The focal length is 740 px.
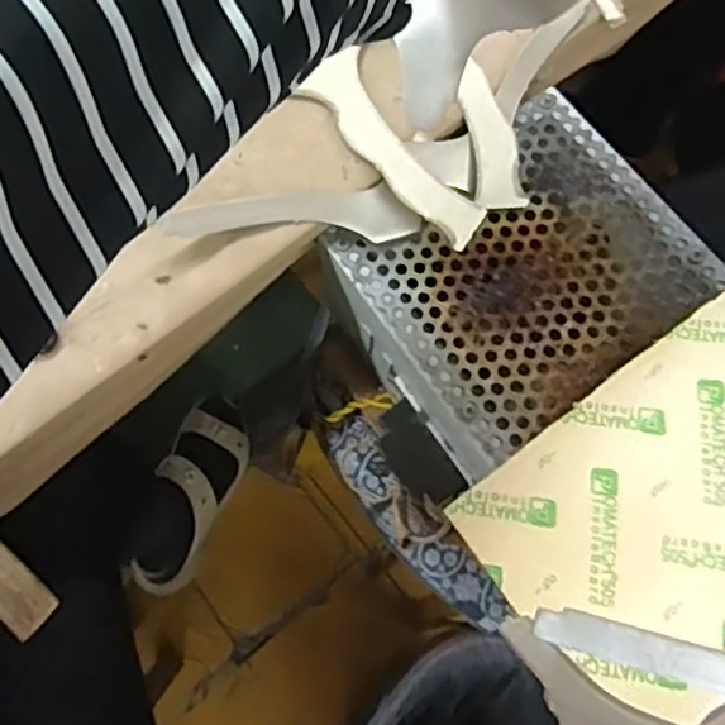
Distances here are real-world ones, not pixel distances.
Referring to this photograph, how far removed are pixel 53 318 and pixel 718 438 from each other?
1.255 ft

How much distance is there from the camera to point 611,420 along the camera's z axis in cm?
45.6

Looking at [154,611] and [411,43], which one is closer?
[411,43]

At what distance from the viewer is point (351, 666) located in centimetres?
105.3

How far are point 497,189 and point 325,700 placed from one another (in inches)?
31.39

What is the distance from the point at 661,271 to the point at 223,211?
0.28 meters

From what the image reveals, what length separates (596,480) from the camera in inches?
17.54

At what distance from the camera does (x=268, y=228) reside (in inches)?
17.91

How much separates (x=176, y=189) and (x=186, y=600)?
91.7 centimetres

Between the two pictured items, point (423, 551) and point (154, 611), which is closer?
point (423, 551)

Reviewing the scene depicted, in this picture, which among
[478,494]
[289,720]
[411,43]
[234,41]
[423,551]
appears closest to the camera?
[234,41]

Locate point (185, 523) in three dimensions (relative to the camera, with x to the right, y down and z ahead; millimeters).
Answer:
(-224, 194, 961)

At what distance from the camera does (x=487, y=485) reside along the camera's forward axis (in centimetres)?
44.6

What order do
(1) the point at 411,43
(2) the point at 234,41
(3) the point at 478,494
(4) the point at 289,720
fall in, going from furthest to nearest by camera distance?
(4) the point at 289,720
(3) the point at 478,494
(1) the point at 411,43
(2) the point at 234,41

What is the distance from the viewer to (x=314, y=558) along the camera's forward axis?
1.09 m

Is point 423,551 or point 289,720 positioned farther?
point 289,720

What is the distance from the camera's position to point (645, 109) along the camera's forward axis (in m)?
1.12

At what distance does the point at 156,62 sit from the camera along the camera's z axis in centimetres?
19.6

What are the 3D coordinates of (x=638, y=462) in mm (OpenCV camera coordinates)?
(156, 53, 448)

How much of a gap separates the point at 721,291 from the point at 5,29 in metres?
0.44

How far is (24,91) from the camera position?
174 mm

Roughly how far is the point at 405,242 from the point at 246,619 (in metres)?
0.75

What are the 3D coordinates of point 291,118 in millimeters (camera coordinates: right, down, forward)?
(-47, -162, 468)
